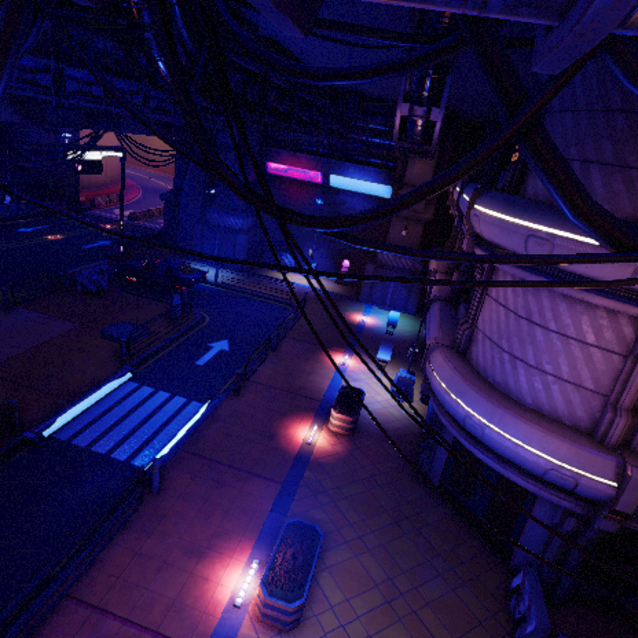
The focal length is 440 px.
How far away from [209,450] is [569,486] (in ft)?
33.2

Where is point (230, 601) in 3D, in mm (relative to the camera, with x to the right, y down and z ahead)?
(-1967, 6252, 9991)

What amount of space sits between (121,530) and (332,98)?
21836 mm

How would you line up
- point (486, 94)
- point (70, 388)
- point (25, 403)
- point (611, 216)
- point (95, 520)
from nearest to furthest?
point (611, 216) → point (95, 520) → point (25, 403) → point (70, 388) → point (486, 94)

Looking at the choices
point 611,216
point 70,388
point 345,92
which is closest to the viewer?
point 611,216

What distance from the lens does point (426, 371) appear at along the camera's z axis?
13.4 m

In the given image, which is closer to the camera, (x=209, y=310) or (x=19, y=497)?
(x=19, y=497)

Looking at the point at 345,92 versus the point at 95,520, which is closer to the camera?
the point at 95,520

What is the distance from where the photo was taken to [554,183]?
3020 millimetres

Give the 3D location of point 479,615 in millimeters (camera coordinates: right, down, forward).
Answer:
(3829, 7060, 10788)

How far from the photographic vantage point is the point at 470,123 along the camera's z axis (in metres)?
28.6

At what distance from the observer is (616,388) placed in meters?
9.60

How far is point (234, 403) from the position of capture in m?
16.9

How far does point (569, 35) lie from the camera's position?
1.84 metres

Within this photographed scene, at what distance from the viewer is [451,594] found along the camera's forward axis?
1116cm

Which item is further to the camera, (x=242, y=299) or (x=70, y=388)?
(x=242, y=299)

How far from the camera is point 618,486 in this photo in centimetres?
937

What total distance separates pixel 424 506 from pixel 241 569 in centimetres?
591

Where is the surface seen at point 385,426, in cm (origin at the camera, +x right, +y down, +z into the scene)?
(260, 417, 1728)

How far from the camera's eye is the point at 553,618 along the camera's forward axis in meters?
11.1

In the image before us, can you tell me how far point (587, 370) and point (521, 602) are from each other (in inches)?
229

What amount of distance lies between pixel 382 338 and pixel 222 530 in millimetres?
13856

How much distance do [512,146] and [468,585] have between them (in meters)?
13.6
